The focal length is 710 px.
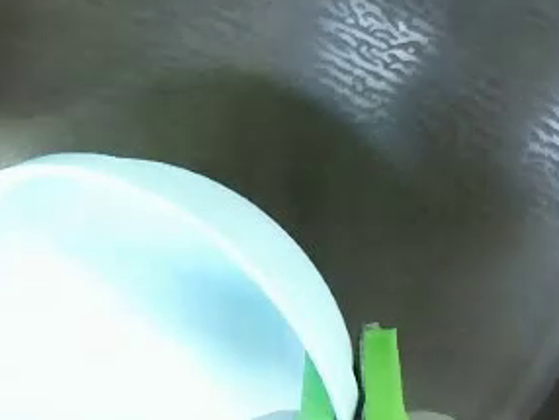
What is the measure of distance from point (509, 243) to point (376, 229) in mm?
39

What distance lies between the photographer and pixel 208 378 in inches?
6.70

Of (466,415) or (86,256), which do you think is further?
(466,415)

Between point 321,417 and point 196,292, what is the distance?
52 millimetres

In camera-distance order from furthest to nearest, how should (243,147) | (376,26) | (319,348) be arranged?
(243,147), (376,26), (319,348)

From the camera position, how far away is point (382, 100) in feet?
0.634

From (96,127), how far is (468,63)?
0.115 meters

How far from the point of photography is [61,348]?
17.2 cm

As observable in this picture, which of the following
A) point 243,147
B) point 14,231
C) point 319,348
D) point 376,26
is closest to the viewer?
point 319,348

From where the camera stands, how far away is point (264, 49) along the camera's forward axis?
0.196 m

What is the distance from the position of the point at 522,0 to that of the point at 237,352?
0.380ft

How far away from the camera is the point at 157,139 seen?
0.215 metres

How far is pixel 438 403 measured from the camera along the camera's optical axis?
8.83 inches

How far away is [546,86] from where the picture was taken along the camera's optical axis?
18.1 cm

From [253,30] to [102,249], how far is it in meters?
0.076

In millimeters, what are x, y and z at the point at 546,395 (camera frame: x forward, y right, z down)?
(214, 85, 61)

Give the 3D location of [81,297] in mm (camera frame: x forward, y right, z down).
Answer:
(167, -48, 21)

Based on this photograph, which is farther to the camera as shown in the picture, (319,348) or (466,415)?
(466,415)

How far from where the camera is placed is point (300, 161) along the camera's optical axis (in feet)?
0.676

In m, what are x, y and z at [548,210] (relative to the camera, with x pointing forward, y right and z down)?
(0.193, 0.076, 0.000)

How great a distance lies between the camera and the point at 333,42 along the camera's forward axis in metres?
0.191

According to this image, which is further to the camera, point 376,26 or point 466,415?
point 466,415
